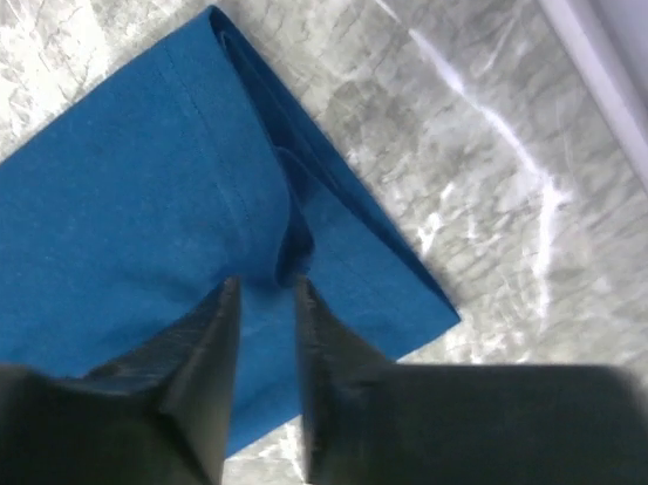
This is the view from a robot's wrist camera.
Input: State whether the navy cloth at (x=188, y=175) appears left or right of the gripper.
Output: Should be left.
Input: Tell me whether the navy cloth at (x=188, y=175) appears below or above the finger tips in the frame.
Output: The navy cloth at (x=188, y=175) appears above the finger tips in the frame.
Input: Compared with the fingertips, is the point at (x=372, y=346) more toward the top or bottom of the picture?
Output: The point at (x=372, y=346) is closer to the bottom edge than the fingertips.
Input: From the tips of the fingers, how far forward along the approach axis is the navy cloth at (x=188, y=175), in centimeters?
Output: Close to 6.0 cm.
